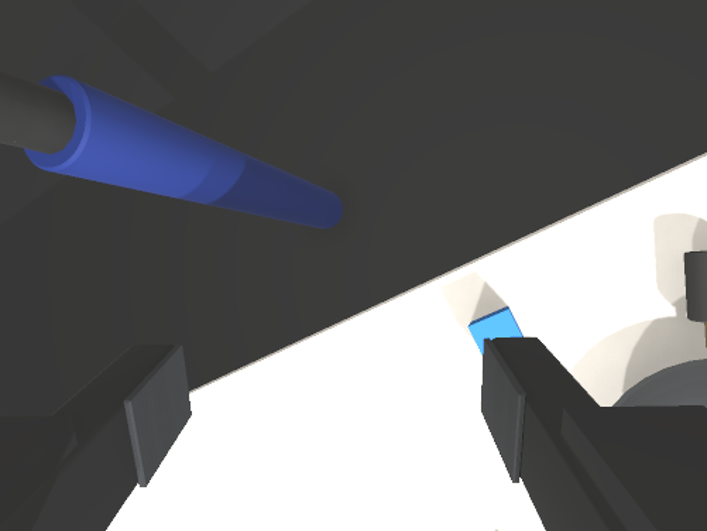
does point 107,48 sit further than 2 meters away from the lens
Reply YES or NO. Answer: NO
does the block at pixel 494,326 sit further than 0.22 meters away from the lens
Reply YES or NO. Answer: YES
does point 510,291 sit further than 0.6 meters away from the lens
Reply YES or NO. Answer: NO
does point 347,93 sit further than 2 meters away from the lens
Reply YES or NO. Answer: NO
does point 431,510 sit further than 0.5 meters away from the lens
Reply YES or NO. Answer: NO
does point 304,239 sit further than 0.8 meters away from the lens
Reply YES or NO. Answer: YES
